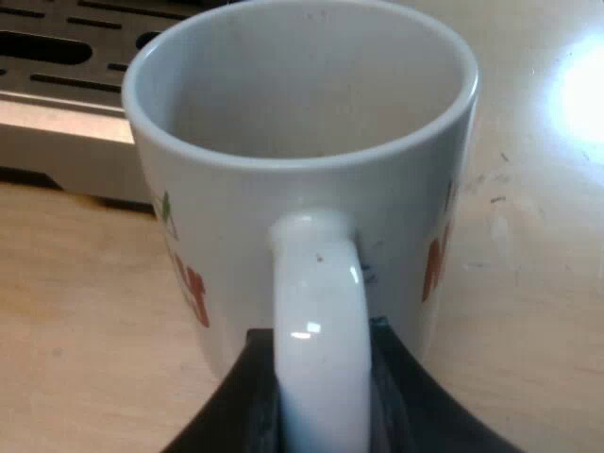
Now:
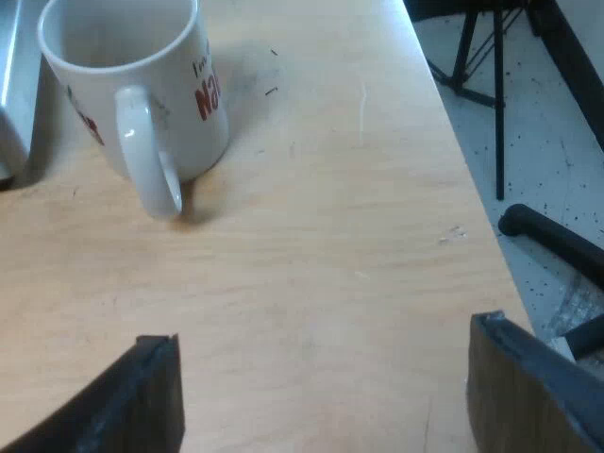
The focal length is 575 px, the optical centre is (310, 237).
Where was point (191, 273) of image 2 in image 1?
hidden
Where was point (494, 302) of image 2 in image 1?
out of view
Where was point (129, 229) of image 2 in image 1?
hidden
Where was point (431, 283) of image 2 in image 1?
out of view
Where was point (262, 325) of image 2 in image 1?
out of view
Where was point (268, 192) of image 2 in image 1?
[486, 322]
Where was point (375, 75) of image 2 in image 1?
out of view
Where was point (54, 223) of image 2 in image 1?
hidden
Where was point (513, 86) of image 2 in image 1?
out of view
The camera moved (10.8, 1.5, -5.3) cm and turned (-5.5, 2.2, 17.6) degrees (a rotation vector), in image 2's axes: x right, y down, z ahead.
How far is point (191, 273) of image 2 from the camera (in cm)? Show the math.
Same point in image 1: hidden, so can't triangulate
Depth by eye ~ 32.4 cm
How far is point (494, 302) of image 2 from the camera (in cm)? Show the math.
Same point in image 1: out of view, so can't triangulate
Depth by eye ~ 30.7 cm
